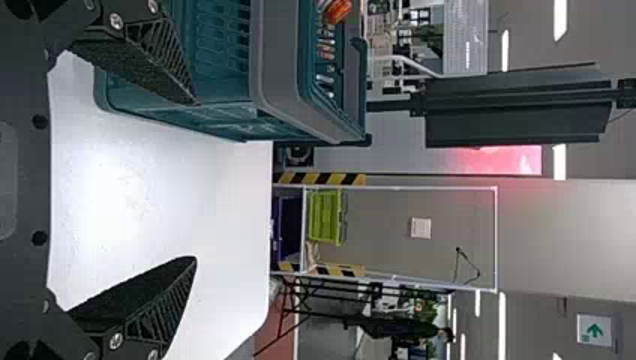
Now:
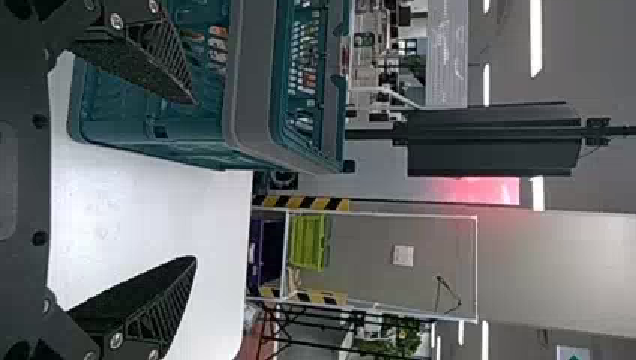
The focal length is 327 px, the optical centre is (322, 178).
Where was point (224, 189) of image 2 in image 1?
[245, 161]
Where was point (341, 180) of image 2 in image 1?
[357, 154]
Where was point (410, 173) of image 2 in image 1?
[428, 144]
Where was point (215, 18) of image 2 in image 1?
out of view
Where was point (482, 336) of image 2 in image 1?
[499, 307]
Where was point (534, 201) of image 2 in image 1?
[556, 170]
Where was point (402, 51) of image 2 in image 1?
[415, 22]
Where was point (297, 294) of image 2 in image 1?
[316, 268]
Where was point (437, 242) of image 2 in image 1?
[455, 214]
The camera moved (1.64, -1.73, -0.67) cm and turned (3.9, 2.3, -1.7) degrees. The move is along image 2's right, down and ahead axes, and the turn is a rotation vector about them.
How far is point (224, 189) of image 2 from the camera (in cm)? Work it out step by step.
Match in image 1: (245, 161)
Lens distortion: small
Without the rotation = (245, 161) rotated by (-3.9, -2.3, 1.7) degrees = (231, 181)
Disparity in y = 181 - 189 = -8 px, too small to triangulate
Estimated depth ≈ 65.5 cm
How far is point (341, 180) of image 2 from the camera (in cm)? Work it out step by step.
Match in image 1: (357, 154)
Lens distortion: small
Without the rotation = (357, 154) rotated by (-3.9, -2.3, 1.7) degrees = (344, 177)
Disparity in x = 344 - 341 = 3 px, too small to triangulate
Estimated depth ≈ 234.4 cm
